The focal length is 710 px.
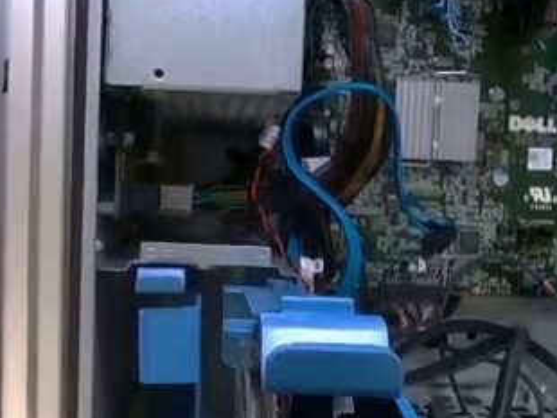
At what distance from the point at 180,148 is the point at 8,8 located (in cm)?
12.3

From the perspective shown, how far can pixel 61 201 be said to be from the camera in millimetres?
385

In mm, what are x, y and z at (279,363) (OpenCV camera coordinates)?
(0, 21, 98)

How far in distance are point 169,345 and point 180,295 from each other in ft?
0.057

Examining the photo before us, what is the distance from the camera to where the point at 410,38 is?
37.5cm

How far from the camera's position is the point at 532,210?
38.6 cm

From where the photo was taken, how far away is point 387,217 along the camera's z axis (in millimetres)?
378

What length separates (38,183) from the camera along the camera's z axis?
0.383 metres

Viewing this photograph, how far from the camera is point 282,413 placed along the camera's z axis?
0.342 feet

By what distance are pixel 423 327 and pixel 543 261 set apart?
7.5 cm

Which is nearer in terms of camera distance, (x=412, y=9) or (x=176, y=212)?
(x=176, y=212)

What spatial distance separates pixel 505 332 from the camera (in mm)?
389

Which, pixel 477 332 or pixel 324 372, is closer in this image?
pixel 324 372

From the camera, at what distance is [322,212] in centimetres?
30.2

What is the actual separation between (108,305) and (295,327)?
6.16 inches

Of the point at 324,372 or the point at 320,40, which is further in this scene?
the point at 320,40

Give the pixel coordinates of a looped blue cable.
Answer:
(329, 122)

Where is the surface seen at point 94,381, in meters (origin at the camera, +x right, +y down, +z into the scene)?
(-0.060, 0.056, 0.224)
